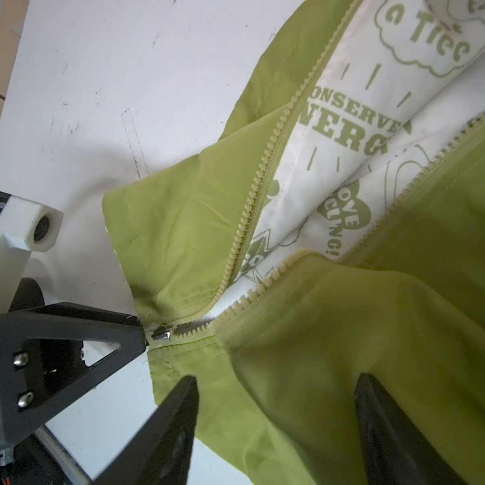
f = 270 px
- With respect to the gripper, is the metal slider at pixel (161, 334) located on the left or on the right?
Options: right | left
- left
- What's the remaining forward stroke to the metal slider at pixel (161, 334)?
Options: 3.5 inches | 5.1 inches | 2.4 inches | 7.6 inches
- 3.5 inches
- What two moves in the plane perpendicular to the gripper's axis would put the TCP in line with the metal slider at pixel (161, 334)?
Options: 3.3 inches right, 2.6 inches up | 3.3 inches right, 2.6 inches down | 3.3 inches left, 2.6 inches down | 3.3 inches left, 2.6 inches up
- 3.3 inches left, 2.6 inches down
